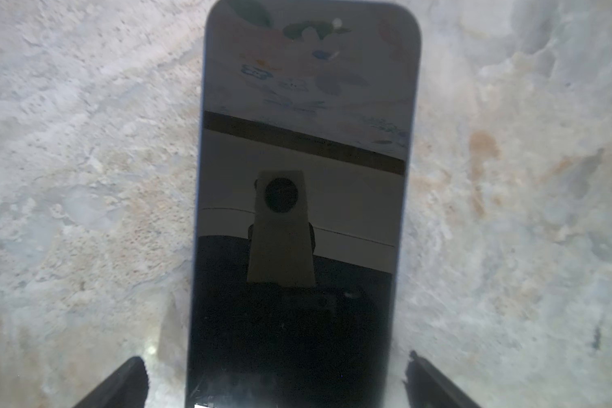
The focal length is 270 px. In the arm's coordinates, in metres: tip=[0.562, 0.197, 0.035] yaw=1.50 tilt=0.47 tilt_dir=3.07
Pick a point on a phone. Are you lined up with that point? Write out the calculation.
Phone: at (304, 208)
Spot straight below the gripper: (273, 370)
Gap right in the picture ≈ 0.010 m
Gap up in the picture ≈ 0.053 m
Picture right, in the arm's axes = (cos(yaw), sin(yaw)) = (cos(1.50), sin(1.50)) = (0.071, 0.997)
Picture up, in the arm's axes = (-sin(yaw), cos(yaw)) = (-0.997, 0.071)
Move = gap right * picture right + gap up * picture up = 0.010 * (0.071, 0.997) + 0.053 * (-0.997, 0.071) = (-0.052, 0.014) m
Target = tip + move = (0.562, 0.197) + (-0.052, 0.014) = (0.510, 0.211) m
Distance to move = sqrt((-0.052)^2 + 0.014^2) = 0.054 m
Lined up (within 0.02 m)? 0.054 >= 0.02, so no
